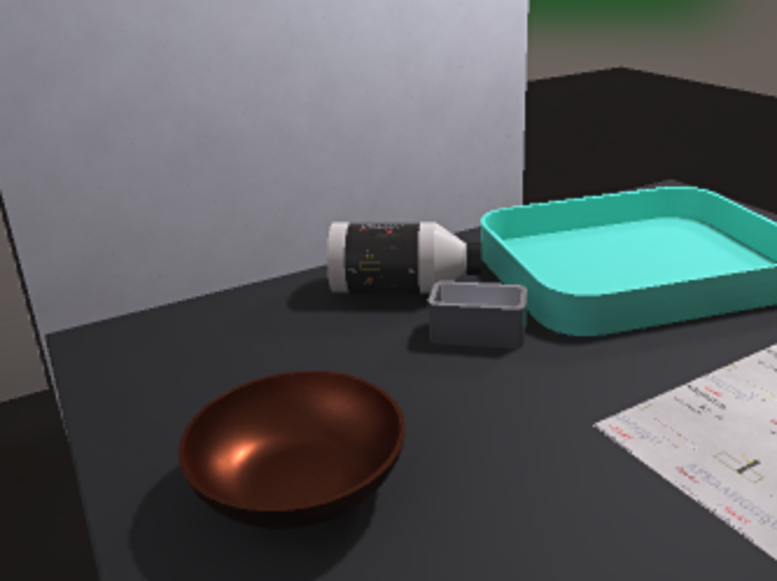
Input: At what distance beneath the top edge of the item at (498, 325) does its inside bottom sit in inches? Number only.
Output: 1.2
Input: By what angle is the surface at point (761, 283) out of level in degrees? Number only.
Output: 90
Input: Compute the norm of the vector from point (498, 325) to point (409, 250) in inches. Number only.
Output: 4.3
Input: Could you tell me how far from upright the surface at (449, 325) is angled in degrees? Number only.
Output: 0
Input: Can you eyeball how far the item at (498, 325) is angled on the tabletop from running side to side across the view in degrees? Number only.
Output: 12
